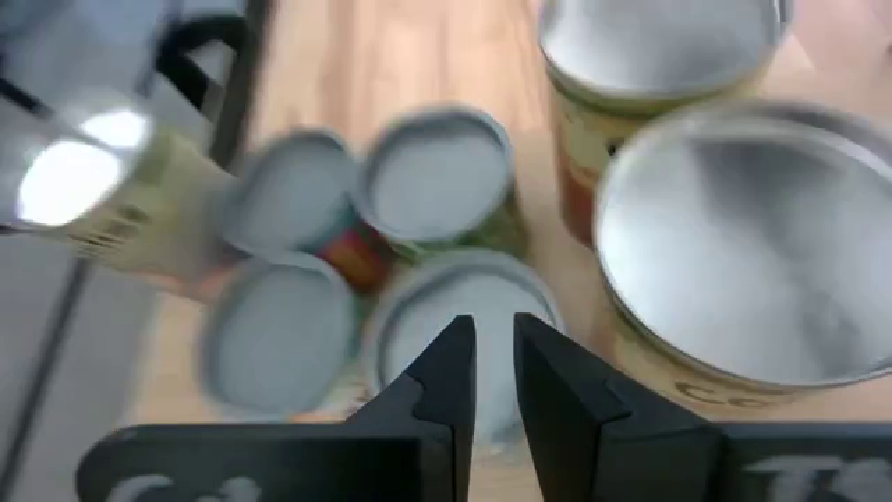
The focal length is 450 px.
Prompt: what is distance of the silver-topped can located at <435, 187> to the camera
A rough figure will do.
Response: 170 mm.

Prompt: Any idea how wide the silver-topped can located at <435, 187> is? A rough figure will do.
Response: 60 mm.

